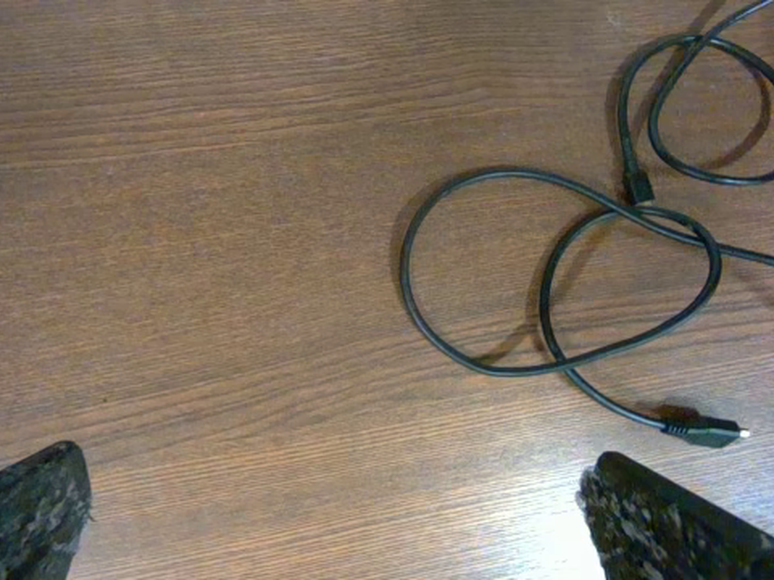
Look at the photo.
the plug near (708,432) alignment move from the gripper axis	221 mm to the right, 146 mm down.
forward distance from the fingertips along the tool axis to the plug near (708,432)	178 mm.
